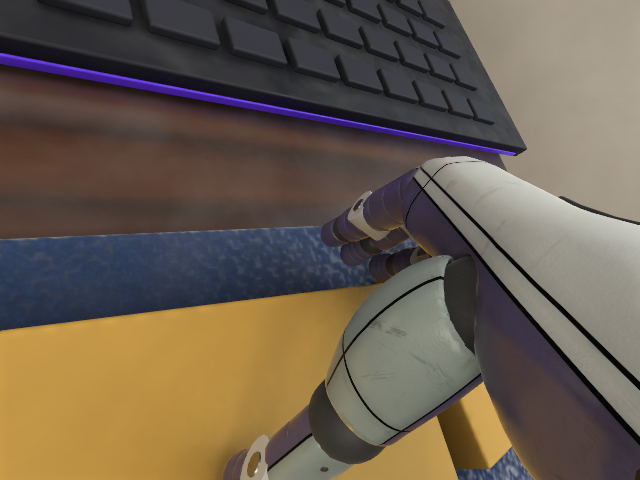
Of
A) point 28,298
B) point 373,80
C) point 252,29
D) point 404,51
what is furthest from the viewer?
point 404,51

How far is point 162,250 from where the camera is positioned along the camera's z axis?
0.608 feet

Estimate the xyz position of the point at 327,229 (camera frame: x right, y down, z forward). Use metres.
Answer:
(0.004, -0.005, 0.197)

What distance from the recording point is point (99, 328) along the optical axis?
13.4cm

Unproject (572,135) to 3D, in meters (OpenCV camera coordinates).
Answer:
(0.763, -0.316, 1.193)

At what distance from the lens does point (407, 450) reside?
0.187m

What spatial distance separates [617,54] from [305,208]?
1.286 metres

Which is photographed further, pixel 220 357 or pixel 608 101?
pixel 608 101

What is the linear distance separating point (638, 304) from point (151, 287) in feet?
0.559

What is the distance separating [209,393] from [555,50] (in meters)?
1.463

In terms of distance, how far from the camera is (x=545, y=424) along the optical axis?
57 millimetres

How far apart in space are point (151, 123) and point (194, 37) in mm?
59

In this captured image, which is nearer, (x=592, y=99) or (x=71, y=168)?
(x=71, y=168)

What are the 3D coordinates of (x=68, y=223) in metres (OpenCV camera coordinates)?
(-0.109, -0.007, 0.171)

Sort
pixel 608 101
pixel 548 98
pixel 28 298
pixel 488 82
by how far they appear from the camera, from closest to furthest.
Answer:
pixel 28 298 < pixel 488 82 < pixel 608 101 < pixel 548 98

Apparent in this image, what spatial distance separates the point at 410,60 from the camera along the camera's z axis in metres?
0.394

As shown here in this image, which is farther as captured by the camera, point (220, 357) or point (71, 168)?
point (71, 168)

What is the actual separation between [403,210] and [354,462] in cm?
6.9

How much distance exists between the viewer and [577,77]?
3.854ft

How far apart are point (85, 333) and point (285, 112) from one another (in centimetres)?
19.7

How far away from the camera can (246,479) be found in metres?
0.116

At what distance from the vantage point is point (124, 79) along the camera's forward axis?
0.208 metres

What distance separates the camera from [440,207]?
10.1 centimetres
